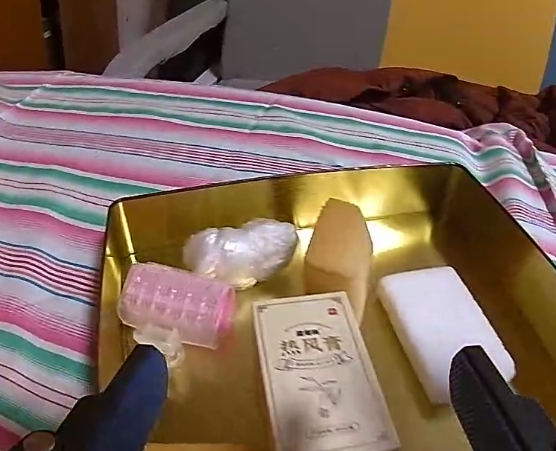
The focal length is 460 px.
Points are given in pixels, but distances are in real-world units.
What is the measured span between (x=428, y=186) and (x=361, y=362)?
0.663 ft

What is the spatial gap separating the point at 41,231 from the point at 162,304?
0.540ft

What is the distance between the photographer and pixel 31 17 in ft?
3.20

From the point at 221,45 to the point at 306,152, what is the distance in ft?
2.47

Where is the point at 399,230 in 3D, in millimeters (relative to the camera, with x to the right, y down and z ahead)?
(99, 4, 364)

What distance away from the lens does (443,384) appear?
23.3 centimetres

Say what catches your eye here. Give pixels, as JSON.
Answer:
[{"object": "crumpled clear plastic wad", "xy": [240, 250]}]

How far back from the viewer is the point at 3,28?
0.89 meters

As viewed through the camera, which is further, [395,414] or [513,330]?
[513,330]

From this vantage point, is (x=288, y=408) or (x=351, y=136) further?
(x=351, y=136)

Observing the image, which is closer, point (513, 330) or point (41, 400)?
point (41, 400)

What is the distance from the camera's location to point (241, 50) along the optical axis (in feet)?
3.46

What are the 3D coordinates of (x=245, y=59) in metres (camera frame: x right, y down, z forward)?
(-0.082, -0.402, 1.062)

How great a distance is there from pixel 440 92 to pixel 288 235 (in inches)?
21.35

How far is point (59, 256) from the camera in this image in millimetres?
331

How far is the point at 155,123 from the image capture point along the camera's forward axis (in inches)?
19.42

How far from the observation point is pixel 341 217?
293 mm

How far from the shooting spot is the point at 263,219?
1.019 feet
